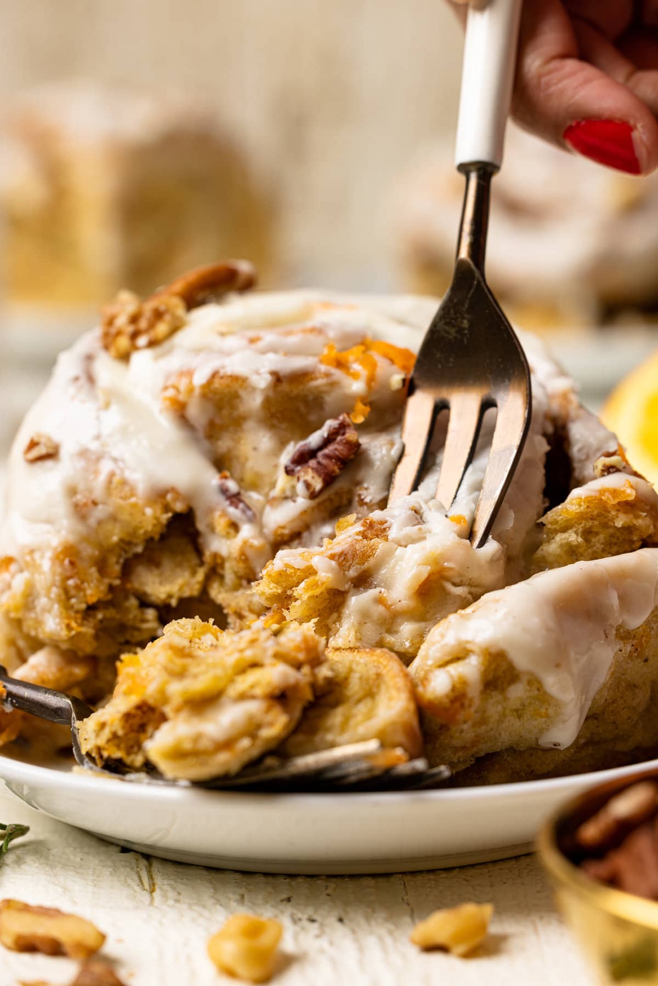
Roughly how long would you say the chopped pecan piece near x=168, y=305 is (mm)? Reply in plain English. Answer: At its longest, the chopped pecan piece near x=168, y=305 measures roughly 36 mm.
Roughly how long would you say the shredded carrot near x=367, y=358 is (mm)? Reply in plain English. Answer: At its longest, the shredded carrot near x=367, y=358 measures roughly 20 mm.
Roughly how long would you say the golden baked dough near x=204, y=698 is (mm)? Reply in plain English. Answer: At its longest, the golden baked dough near x=204, y=698 measures roughly 43 mm.
How wide do my fingers need to spread to hold the fork tine near x=500, y=459 (mm)? Reply in plain English. Answer: The fork tine near x=500, y=459 has a width of 5 mm.
Using depth, how far is the chopped pecan piece near x=168, y=305 from the shredded carrot near x=367, y=358 (mm)? Reply in plain English. Answer: The direct distance between the chopped pecan piece near x=168, y=305 and the shredded carrot near x=367, y=358 works out to 49 mm.
